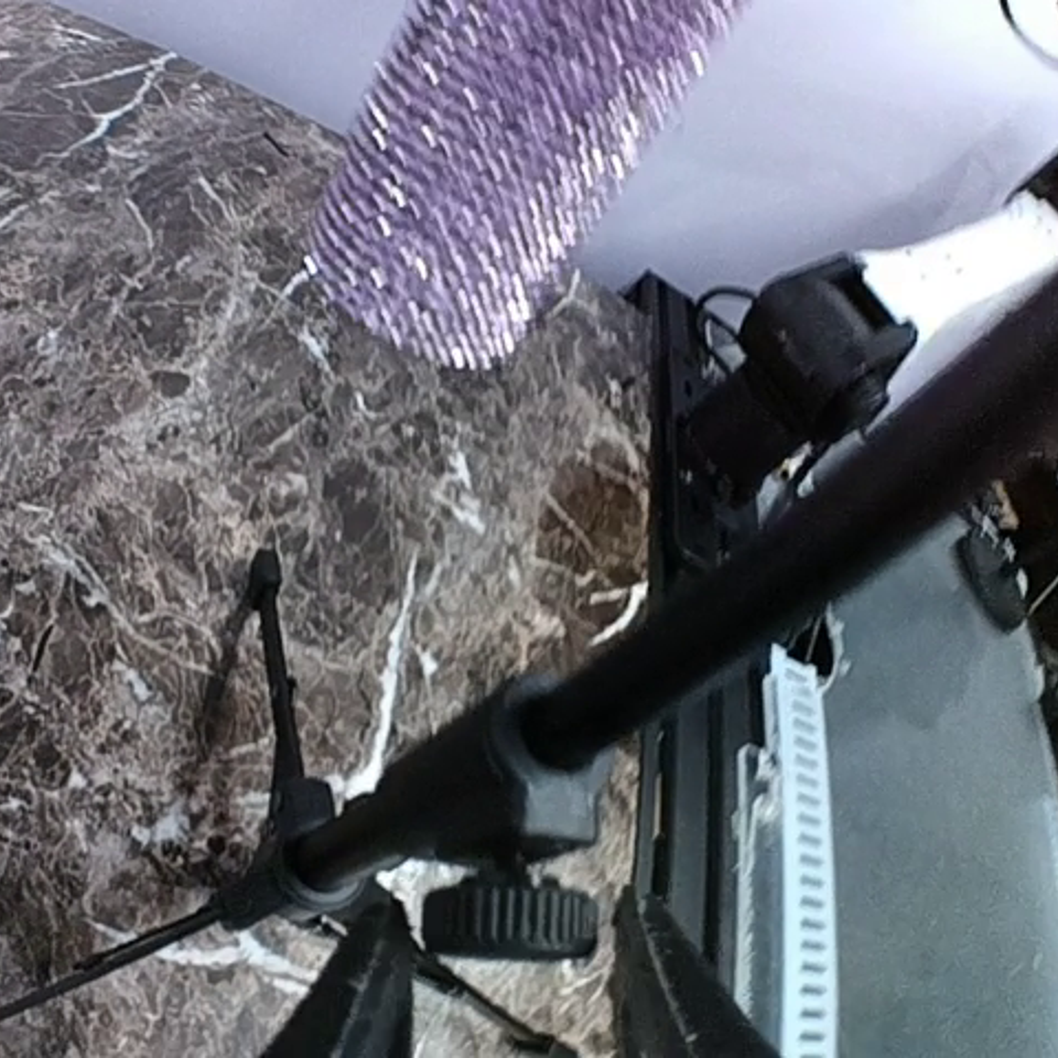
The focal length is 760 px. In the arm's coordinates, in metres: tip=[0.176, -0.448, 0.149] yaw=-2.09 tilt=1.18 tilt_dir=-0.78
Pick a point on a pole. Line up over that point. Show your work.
Pole: at (801, 552)
Spot straight below the gripper: (513, 933)
Gap right in the picture ≈ -0.009 m, after correcting for the viewing angle (in raw pixels, the point is right of the landing spot)
Gap up in the picture ≈ 0.020 m
Picture right, in the arm's axes = (cos(yaw), sin(yaw)) = (cos(-2.09), sin(-2.09)) = (-0.496, -0.868)
Picture up, in the arm's axes = (-sin(yaw), cos(yaw)) = (0.868, -0.496)
Move = gap right * picture right + gap up * picture up = -0.009 * (-0.496, -0.868) + 0.020 * (0.868, -0.496) = (0.022, -0.002) m
Goal = tip + move = (0.176, -0.448) + (0.022, -0.002) = (0.198, -0.450) m
Length of the move = sqrt(0.022^2 + (-0.002)^2) = 0.022 m
Already lined up (within 0.02 m)? 0.022 >= 0.02, so no
